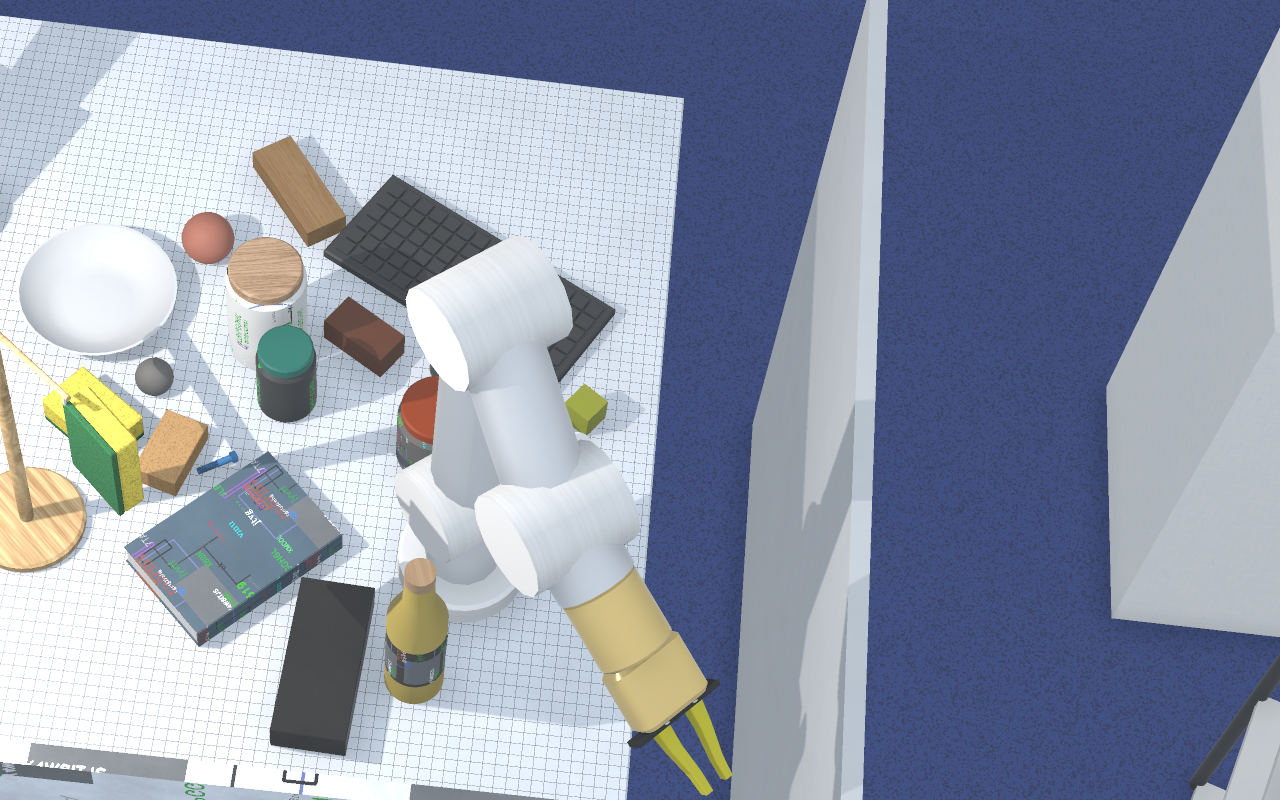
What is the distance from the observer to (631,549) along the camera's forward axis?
9.046ft

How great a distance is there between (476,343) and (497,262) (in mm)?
77

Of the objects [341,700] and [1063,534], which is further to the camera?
[1063,534]

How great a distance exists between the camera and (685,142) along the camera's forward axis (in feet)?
12.958

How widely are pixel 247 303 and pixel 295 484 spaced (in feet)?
0.633

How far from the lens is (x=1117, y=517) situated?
363.3 cm

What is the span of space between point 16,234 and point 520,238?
2.702 feet

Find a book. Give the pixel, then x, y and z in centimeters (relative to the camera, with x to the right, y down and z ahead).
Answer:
(233, 548), at (-41.3, 15.1, 267.7)

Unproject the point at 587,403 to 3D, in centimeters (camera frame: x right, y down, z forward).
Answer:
(-5.6, 0.4, 280.5)

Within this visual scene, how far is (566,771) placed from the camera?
2.621 metres

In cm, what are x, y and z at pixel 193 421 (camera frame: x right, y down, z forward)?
(-46.6, 2.2, 275.2)

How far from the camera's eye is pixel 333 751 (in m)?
2.599

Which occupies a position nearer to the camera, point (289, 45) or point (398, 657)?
point (398, 657)

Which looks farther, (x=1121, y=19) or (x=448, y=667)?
(x=1121, y=19)

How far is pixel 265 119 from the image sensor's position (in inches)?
117.91

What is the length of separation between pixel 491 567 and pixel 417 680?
0.150m

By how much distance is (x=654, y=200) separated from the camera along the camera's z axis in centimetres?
299.1

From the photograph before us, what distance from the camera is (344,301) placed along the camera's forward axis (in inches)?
111.77
